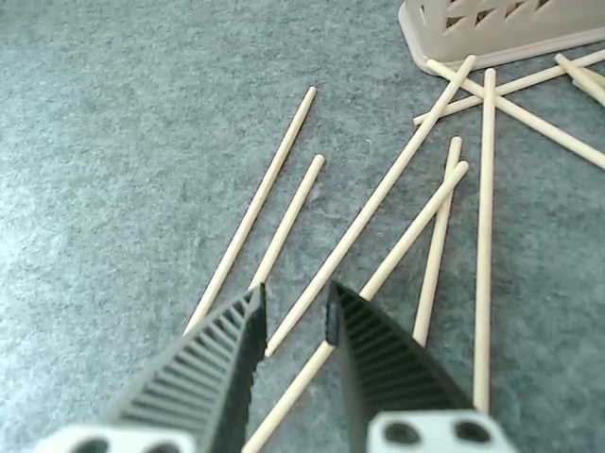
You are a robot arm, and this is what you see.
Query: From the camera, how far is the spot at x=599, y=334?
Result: around 17.7 centimeters
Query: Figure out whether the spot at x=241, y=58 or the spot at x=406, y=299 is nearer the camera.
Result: the spot at x=406, y=299
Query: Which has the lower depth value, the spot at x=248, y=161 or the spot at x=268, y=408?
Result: the spot at x=268, y=408
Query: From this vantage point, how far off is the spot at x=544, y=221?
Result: around 20.3 centimeters
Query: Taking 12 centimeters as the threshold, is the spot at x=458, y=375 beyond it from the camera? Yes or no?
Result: yes
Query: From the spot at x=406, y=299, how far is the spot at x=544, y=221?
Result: around 7.6 centimeters
